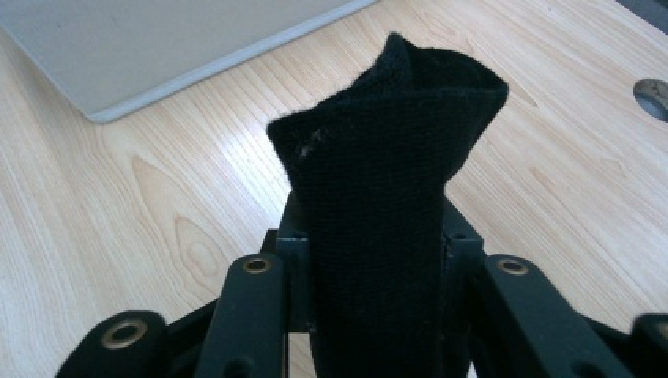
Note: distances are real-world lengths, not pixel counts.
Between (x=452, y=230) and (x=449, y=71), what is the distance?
0.037m

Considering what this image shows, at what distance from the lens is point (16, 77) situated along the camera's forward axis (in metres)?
0.252

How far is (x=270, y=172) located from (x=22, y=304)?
157 millimetres

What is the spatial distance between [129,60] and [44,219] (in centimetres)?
11.3

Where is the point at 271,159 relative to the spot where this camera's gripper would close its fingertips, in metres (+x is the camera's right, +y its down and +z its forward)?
(-0.052, -0.029, 0.128)

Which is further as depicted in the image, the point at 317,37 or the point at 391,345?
the point at 317,37

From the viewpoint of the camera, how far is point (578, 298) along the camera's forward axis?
216mm

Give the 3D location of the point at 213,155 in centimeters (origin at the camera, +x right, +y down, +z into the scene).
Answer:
(-8.3, -2.4, 23.8)

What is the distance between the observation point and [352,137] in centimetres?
6.5

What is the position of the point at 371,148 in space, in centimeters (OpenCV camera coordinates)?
(0.7, -0.8, 6.5)

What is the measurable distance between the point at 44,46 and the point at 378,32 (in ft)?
0.785

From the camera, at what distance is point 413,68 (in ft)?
0.256

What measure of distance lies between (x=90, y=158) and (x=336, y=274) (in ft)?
0.753

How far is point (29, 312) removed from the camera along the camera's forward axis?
0.188 m

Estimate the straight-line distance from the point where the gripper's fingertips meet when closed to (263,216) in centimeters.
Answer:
12.3

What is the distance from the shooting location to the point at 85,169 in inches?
8.91

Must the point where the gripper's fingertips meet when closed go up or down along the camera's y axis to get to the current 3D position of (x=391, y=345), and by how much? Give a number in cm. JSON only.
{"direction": "down", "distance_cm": 2.7}

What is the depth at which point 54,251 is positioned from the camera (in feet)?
0.665

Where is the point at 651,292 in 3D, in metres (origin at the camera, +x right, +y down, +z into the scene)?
(0.208, 0.067, 0.222)

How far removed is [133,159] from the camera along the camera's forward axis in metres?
0.232

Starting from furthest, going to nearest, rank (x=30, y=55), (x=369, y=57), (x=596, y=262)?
(x=369, y=57), (x=596, y=262), (x=30, y=55)

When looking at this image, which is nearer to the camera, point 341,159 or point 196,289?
point 341,159

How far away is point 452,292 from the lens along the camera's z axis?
7.9 centimetres

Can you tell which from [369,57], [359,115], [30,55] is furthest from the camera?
[369,57]

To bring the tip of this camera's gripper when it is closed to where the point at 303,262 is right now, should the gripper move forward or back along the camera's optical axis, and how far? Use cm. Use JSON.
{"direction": "back", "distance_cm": 3.3}

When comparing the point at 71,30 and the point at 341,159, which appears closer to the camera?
the point at 341,159
